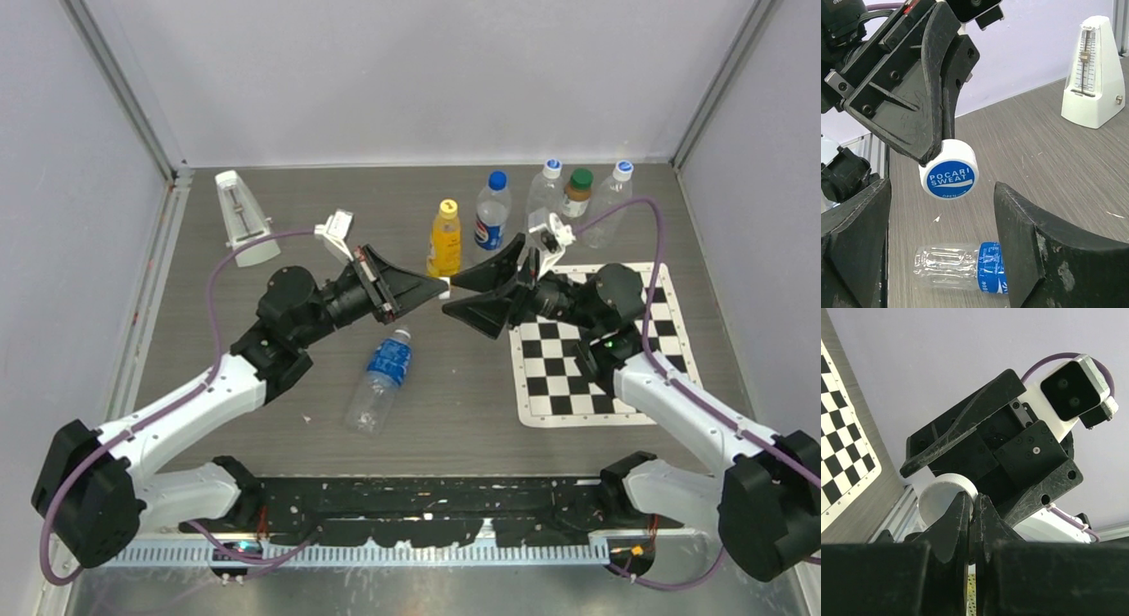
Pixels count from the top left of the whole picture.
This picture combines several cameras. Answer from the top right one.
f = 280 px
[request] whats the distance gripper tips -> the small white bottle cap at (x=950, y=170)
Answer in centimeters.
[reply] The separation between the fingertips and the small white bottle cap at (x=950, y=170) measures 1.5 cm.
